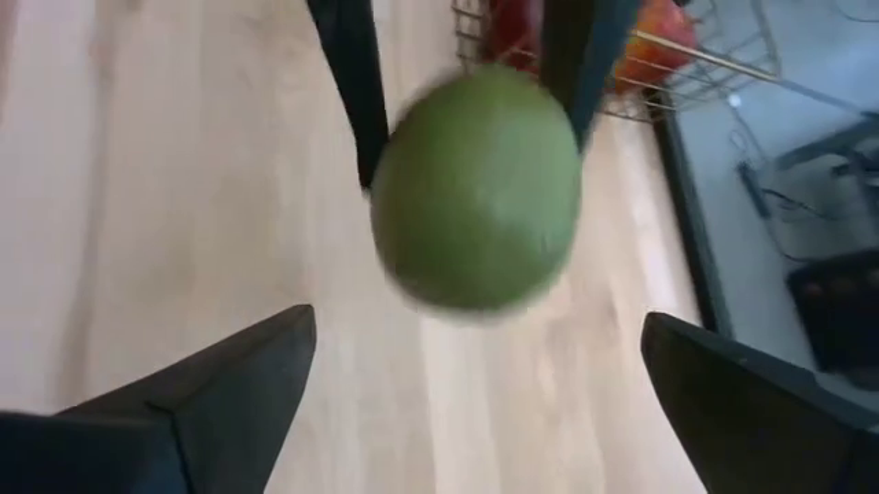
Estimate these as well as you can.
Prompt: How far is the green lime-like fruit at pixel (477, 176) from me, looking through this camera?
Response: Around 8.2 centimeters

Prompt: Determine whether the green lime-like fruit at pixel (477, 176) is narrower than 7 centimeters.
Response: Yep

